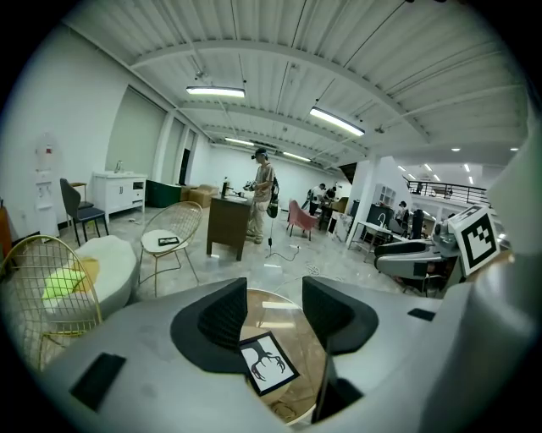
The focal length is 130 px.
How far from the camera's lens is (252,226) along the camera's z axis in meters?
2.205

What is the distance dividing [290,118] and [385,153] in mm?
2525

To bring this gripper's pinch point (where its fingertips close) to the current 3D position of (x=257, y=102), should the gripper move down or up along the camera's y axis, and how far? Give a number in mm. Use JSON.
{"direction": "up", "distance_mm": 2647}

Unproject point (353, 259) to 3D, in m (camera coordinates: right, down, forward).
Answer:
(1.689, 0.884, 2.396)

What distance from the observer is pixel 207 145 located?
4589 mm

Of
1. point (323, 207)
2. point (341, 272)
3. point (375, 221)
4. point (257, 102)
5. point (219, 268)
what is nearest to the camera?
point (219, 268)

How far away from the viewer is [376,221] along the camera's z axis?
107.44 inches

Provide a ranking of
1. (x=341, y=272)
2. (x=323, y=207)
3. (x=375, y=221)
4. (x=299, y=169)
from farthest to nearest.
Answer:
(x=299, y=169) > (x=323, y=207) > (x=375, y=221) > (x=341, y=272)

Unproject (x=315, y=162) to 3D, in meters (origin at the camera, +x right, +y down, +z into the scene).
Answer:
(1.735, -2.297, 4.972)

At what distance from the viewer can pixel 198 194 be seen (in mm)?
3389

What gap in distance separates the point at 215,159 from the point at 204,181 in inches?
40.15

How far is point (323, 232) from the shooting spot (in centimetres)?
411.2

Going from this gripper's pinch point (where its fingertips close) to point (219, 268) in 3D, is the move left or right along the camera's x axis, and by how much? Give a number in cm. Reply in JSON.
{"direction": "left", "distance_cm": 61.3}

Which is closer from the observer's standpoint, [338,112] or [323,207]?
[338,112]

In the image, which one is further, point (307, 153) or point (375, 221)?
point (307, 153)

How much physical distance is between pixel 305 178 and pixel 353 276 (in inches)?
167.05

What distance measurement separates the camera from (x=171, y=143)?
2.929 metres

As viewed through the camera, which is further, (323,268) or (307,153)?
(307,153)

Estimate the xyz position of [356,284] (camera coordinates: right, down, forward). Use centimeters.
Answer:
(117.1, 95.7, 152.3)

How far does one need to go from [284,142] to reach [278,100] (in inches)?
88.37

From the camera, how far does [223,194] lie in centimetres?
166.3

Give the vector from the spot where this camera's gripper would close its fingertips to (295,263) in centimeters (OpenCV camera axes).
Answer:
(32.0, 62.9, 171.8)

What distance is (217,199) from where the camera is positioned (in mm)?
1336

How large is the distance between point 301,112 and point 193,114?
3242 mm

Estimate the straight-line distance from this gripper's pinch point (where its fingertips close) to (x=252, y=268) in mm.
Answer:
1502

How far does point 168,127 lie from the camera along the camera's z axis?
93.86 inches

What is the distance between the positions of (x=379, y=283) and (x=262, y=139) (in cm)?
520.0
